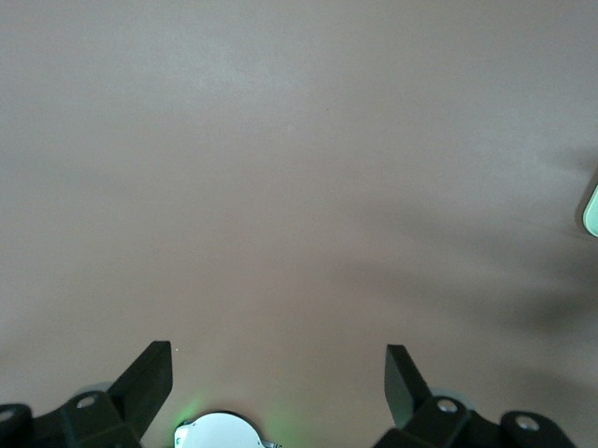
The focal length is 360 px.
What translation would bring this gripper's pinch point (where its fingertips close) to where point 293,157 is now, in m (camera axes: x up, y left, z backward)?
(0.170, 0.002, -0.390)

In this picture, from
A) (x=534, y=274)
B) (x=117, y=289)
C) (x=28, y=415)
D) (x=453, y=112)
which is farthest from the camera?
(x=117, y=289)

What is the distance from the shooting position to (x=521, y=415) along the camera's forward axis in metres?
0.10

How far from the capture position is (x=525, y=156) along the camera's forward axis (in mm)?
530

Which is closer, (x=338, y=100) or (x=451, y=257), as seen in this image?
(x=338, y=100)

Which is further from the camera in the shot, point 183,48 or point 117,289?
point 117,289

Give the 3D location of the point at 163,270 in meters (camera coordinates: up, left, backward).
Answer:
(-0.072, 0.234, -0.614)

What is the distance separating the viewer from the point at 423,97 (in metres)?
0.52

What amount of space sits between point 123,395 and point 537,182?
602 mm

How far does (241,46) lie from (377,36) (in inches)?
7.67

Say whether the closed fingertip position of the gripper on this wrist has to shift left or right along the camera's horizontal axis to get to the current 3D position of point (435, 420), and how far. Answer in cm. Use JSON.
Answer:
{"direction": "right", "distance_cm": 4.7}

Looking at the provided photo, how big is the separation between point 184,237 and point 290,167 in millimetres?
210

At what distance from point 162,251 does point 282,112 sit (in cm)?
30.3

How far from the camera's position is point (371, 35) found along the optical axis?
1.658ft

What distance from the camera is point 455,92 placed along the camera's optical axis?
1.694 ft

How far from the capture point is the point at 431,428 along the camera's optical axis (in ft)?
0.31

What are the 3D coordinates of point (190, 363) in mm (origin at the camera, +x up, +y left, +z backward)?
(-247, 203, -655)

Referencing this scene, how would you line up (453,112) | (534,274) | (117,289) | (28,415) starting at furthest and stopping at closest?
1. (117,289)
2. (534,274)
3. (453,112)
4. (28,415)

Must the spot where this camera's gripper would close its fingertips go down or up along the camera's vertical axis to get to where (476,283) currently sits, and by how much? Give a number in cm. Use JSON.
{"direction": "down", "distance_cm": 2.7}

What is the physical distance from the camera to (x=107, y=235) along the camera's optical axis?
606 mm

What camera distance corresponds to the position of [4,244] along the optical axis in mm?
622

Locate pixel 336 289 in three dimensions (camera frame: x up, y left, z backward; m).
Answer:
(-0.102, -0.058, -0.600)

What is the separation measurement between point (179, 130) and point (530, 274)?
59.6 cm

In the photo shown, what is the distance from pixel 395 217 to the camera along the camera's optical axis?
565mm

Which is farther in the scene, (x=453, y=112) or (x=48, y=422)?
(x=453, y=112)

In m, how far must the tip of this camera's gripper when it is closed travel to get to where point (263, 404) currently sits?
0.57

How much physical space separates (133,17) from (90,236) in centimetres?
35.1
